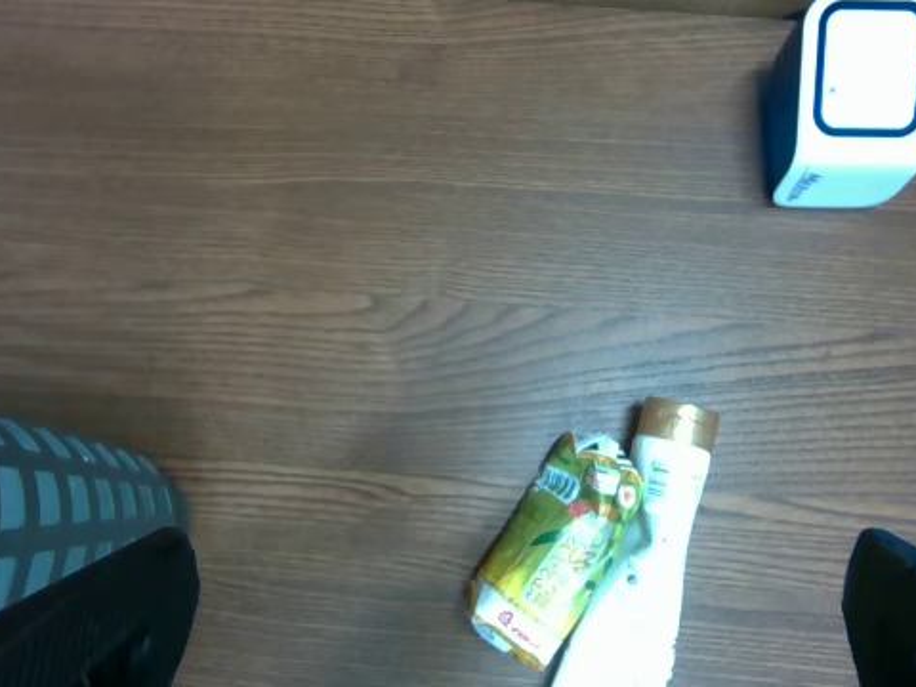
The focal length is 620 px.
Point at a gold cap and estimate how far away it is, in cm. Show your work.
Pixel: (674, 420)
Edges: (642, 414), (717, 432)
Apparent span = √((717 − 642)² + (432 − 414)²) = 77 px
Physical span ≈ 4.7 cm
Depth = focal length × physical span / apparent span = 620 × 4.7 / 77 = 37.8 cm
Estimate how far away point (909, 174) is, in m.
0.41
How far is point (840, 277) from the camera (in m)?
0.45
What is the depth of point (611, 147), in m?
0.47
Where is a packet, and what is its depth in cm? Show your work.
Pixel: (539, 575)
Edges: (496, 646), (618, 447)
Apparent span = √((618 − 496)² + (646 − 447)²) = 233 px
Physical span ≈ 13.6 cm
Depth = focal length × physical span / apparent span = 620 × 13.6 / 233 = 36.2 cm
